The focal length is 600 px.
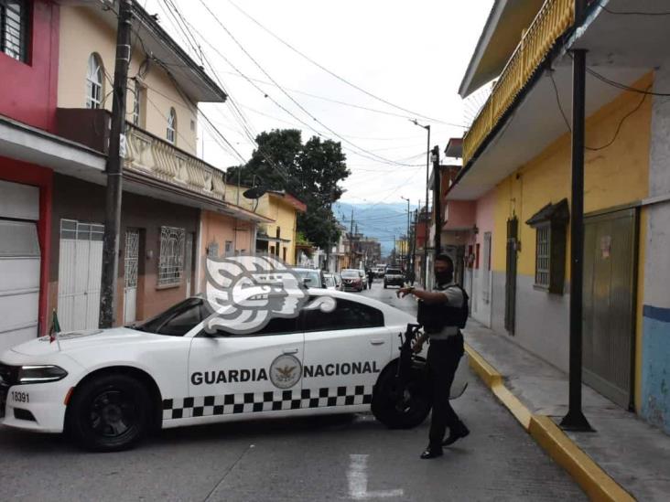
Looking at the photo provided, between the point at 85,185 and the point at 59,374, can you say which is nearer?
the point at 59,374

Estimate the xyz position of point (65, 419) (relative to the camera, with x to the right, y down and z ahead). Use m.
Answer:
(-2.17, 1.36, 4.85)

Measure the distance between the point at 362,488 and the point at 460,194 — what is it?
14.8 metres

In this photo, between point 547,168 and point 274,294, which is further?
point 547,168

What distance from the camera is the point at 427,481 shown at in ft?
14.8

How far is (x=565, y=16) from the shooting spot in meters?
6.69

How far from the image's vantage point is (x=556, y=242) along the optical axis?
30.2 ft

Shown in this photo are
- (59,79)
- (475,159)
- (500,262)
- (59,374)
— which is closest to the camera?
(59,374)

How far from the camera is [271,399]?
5.48 metres

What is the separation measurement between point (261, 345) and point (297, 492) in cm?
157

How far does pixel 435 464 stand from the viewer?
16.2 feet

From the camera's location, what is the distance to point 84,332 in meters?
5.82

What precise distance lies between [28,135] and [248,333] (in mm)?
3912

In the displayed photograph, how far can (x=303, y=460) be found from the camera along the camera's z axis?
4957 mm

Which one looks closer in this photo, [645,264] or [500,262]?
[645,264]

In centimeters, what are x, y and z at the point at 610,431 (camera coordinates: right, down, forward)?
(257, 168, 561)

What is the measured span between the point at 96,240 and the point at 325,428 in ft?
23.4

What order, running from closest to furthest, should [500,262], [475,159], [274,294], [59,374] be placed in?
[59,374]
[274,294]
[475,159]
[500,262]

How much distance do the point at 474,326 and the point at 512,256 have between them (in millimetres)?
3752

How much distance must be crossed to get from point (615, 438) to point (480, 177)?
9822mm

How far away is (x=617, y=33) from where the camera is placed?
541cm

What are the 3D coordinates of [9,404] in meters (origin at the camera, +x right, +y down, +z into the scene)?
(-2.68, 1.27, 4.96)

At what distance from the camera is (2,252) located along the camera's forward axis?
8.30m
